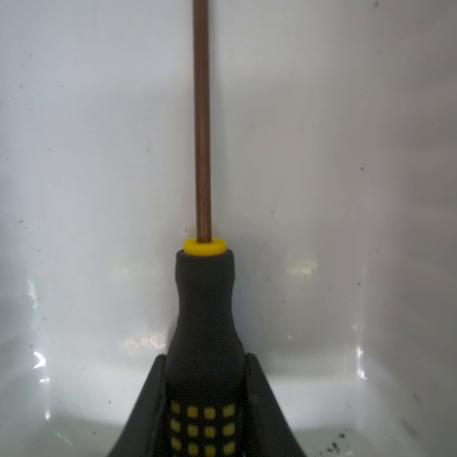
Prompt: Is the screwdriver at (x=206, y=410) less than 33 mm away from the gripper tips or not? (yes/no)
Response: yes

